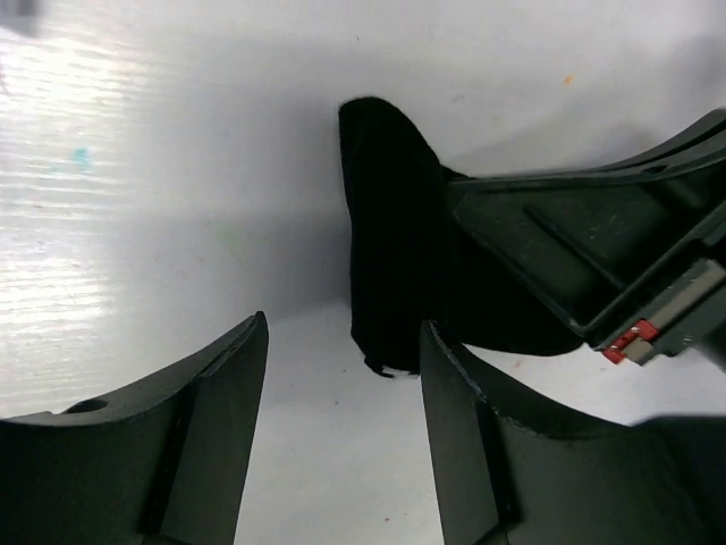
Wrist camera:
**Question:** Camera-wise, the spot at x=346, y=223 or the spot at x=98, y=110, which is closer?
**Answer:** The spot at x=98, y=110 is closer.

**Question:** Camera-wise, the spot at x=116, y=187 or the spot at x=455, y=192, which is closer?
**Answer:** The spot at x=116, y=187 is closer.

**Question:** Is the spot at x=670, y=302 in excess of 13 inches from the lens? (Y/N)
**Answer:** N

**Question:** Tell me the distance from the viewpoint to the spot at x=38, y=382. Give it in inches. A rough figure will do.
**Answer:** Roughly 7 inches.

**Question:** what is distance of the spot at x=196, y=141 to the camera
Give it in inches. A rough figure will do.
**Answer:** Roughly 6 inches from the viewpoint.

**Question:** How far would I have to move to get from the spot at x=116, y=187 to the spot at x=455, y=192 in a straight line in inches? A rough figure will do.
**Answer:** Close to 5 inches.

